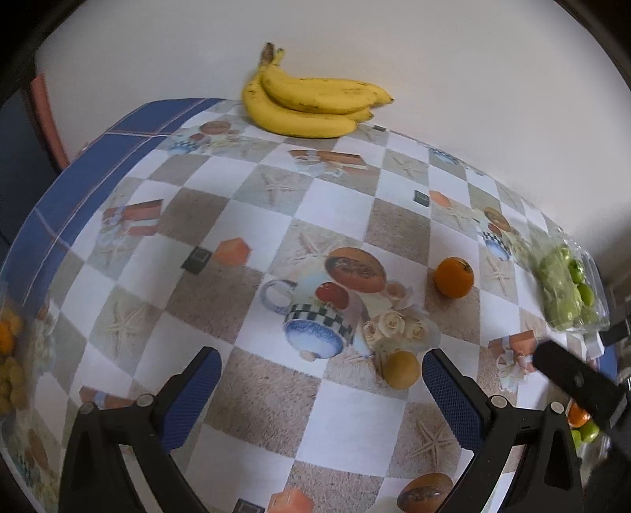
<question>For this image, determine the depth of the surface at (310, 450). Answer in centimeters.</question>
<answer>13.1 centimeters</answer>
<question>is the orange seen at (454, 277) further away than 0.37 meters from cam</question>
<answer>nope</answer>
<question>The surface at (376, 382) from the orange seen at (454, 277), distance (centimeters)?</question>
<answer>10.5 centimeters</answer>
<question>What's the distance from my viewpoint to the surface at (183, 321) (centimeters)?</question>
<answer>16.0 centimeters</answer>
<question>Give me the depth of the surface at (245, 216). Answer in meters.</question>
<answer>0.210 meters</answer>
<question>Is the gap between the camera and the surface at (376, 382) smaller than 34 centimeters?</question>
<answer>yep</answer>
